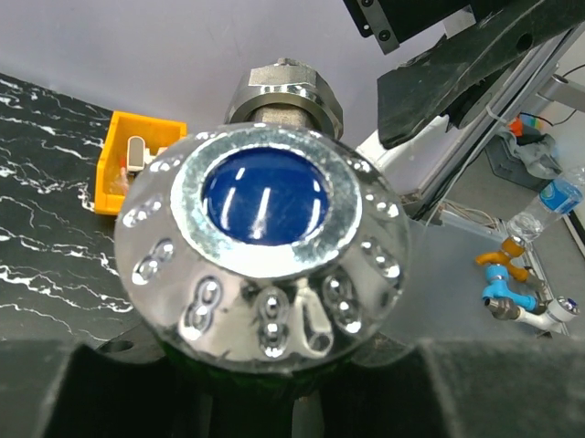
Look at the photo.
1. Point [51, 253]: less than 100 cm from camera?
yes
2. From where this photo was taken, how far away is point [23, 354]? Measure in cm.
The distance between the lens and point [23, 354] is 3.2 cm.
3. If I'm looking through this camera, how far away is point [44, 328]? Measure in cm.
From where the picture was taken, point [44, 328] is about 44.1 cm away.
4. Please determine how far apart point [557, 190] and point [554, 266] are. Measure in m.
Between point [557, 190] and point [554, 266], the distance is 1.762 m.
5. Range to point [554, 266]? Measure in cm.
Point [554, 266] is at a depth of 229.2 cm.
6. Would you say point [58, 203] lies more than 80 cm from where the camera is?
no
